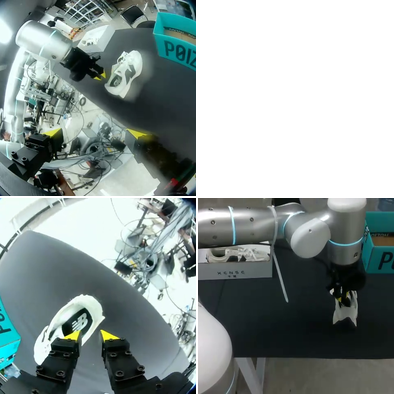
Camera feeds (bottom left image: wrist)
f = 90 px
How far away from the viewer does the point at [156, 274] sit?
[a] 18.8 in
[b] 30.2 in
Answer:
b
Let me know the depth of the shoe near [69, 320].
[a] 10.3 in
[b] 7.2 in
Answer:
b
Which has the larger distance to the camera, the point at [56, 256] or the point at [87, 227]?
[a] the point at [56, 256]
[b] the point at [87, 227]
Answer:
b
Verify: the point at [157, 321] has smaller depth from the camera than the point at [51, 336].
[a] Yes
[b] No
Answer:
b
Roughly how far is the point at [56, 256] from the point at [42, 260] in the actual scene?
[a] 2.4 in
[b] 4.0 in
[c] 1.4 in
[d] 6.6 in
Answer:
a
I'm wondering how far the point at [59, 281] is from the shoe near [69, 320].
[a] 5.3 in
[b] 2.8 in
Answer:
a
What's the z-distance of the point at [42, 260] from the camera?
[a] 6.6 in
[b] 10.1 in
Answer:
b
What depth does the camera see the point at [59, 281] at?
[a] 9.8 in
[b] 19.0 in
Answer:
a
